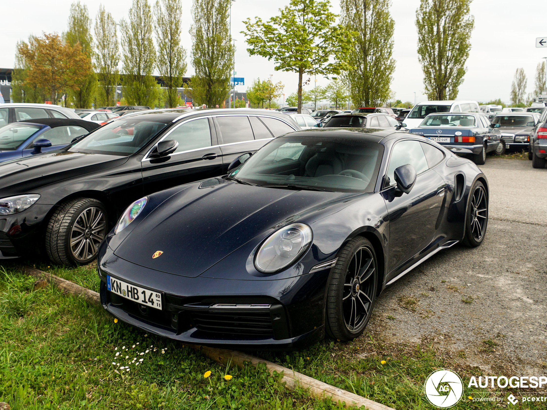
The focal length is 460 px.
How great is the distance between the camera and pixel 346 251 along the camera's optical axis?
9.31 feet

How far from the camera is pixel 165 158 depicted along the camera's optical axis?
515 centimetres

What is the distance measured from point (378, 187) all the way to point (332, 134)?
0.80 metres

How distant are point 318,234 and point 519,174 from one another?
34.6 feet

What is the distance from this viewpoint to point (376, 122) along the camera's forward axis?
1468 cm

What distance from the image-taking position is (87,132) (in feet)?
23.7

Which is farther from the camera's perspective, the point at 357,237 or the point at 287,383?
the point at 357,237

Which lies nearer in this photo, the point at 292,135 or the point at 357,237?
the point at 357,237

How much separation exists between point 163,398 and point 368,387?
109 centimetres

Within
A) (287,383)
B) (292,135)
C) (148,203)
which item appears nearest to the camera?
(287,383)

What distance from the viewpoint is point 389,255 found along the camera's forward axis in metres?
3.36

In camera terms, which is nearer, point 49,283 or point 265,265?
point 265,265

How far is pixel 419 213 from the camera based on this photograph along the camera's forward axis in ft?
12.5

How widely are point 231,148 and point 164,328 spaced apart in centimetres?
354

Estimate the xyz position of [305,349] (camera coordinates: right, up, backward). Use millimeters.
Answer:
(199, -908, -2893)

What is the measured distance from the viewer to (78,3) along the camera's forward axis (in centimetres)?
4438

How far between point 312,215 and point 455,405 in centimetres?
130

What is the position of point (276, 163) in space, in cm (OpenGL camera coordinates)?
(2, 37, -402)

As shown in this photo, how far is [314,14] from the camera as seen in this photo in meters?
19.7

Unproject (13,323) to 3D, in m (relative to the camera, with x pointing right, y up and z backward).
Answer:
(-1.85, -0.84, -3.23)

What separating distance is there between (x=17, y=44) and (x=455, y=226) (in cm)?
5448

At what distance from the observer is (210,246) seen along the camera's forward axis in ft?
9.13

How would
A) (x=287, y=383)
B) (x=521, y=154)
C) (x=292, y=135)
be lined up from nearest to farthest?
(x=287, y=383)
(x=292, y=135)
(x=521, y=154)
